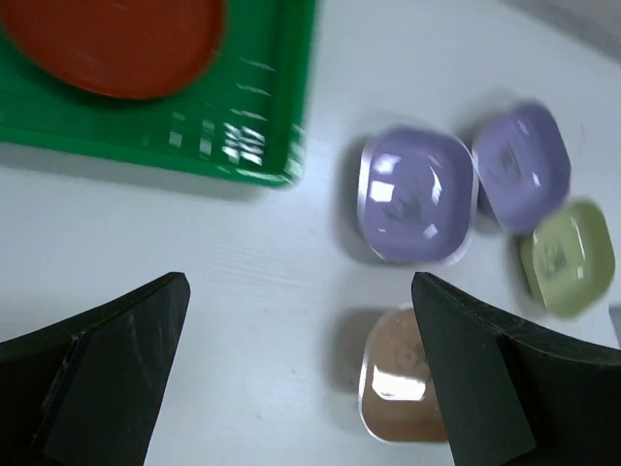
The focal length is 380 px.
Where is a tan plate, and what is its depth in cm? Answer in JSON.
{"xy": [398, 400], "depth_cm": 42.9}
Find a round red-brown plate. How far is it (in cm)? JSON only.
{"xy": [123, 49], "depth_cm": 32.4}
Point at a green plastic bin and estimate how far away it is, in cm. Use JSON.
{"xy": [231, 126], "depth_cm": 36.3}
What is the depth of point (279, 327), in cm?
39.0
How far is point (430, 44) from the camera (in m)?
0.44
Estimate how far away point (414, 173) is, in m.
0.44
